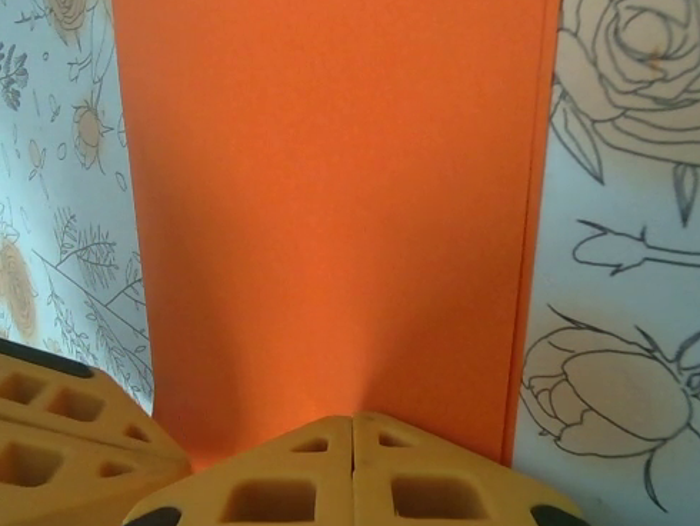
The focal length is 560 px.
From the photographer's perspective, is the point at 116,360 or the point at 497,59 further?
the point at 116,360

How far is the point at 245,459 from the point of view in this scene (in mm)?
77

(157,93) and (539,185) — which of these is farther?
(157,93)

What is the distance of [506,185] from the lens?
0.066 metres

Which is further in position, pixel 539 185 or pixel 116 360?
pixel 116 360

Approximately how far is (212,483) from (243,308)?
0.152 ft

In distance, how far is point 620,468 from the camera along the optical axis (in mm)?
65

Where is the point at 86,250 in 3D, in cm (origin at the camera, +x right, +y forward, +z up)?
(-7.9, 16.9, 0.4)

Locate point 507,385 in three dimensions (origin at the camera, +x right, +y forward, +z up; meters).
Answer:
(0.020, 0.073, -0.016)

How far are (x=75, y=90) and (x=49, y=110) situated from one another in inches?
0.88

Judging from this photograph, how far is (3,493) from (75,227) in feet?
0.323

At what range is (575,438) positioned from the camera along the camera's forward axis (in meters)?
0.068

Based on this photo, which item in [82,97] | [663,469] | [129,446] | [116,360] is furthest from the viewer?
[116,360]

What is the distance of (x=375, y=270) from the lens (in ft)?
0.278

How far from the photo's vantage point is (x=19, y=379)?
0.121 m

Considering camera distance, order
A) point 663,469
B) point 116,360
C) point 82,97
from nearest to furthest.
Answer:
point 663,469 < point 82,97 < point 116,360

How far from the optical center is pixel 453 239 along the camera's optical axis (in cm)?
7.4

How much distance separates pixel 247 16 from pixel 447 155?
0.046 metres

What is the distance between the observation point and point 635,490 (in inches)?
2.53

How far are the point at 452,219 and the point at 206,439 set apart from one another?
0.310 feet

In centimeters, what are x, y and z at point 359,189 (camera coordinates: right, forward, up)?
(0.1, 8.3, 1.1)

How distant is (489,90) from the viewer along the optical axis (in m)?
0.065

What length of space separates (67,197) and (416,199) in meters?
0.135
